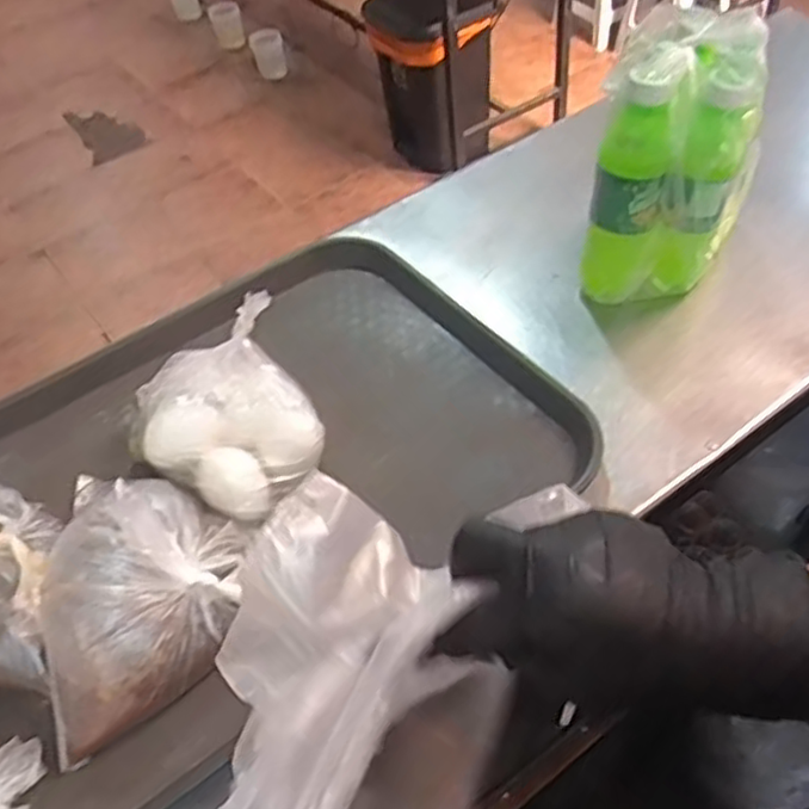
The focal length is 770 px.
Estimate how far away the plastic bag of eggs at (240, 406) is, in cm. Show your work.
Endpoints: (133, 436), (271, 301)
True span ≈ 12.9 cm
Span in the image = √((271 - 133)² + (436 - 301)²) = 193 px
Distance = focal length · true span / span in the image = 770 · 12.9 / 193 = 51.5 cm
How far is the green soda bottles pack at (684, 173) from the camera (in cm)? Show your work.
Endpoints: (699, 7), (654, 300)
True span ≈ 22.8 cm
Span in the image = √((699 - 654)² + (300 - 7)²) = 296 px
Distance = focal length · true span / span in the image = 770 · 22.8 / 296 = 59.3 cm
